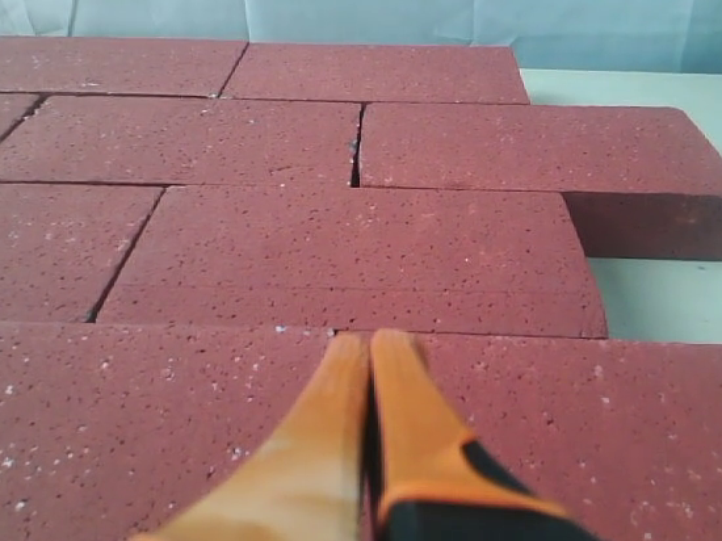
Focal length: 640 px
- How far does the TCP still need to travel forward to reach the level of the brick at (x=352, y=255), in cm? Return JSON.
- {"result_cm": 21.0}
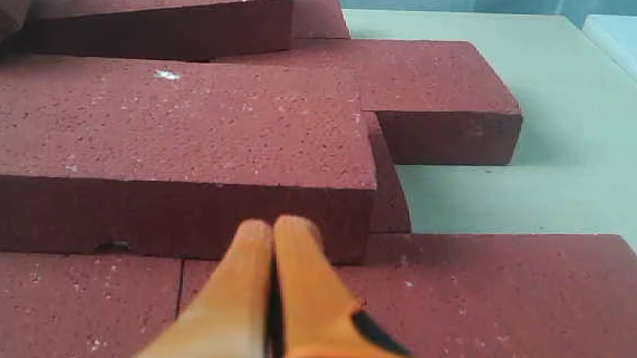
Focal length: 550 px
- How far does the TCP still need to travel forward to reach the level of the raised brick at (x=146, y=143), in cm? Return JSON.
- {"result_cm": 15.3}
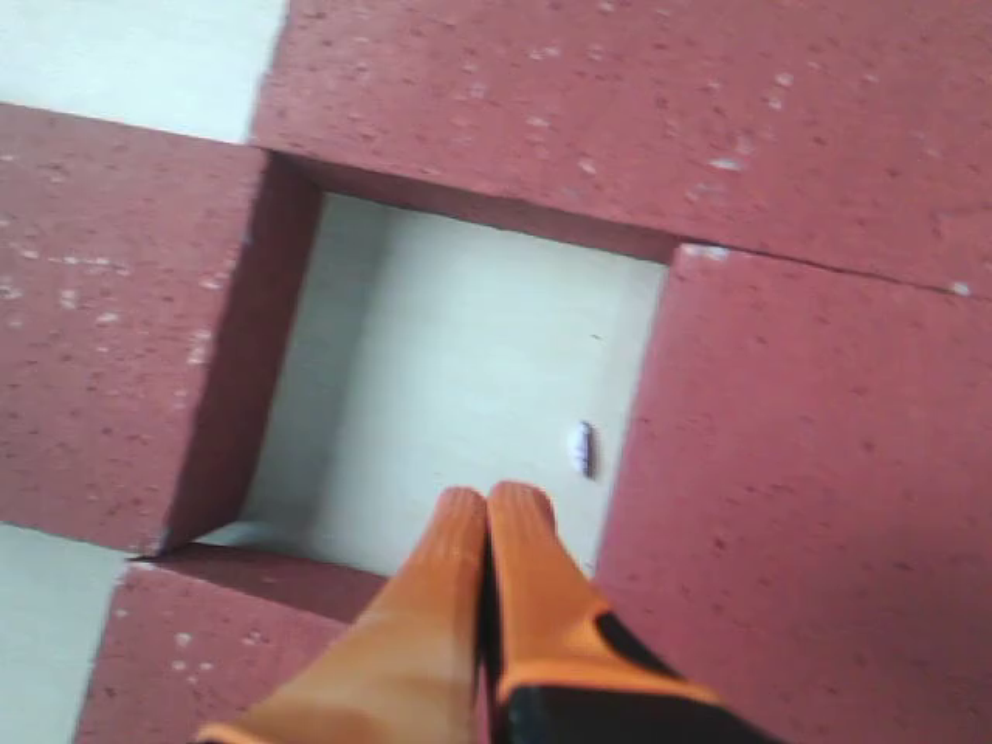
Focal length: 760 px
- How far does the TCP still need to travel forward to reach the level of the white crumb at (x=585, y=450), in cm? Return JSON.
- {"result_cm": 11.4}
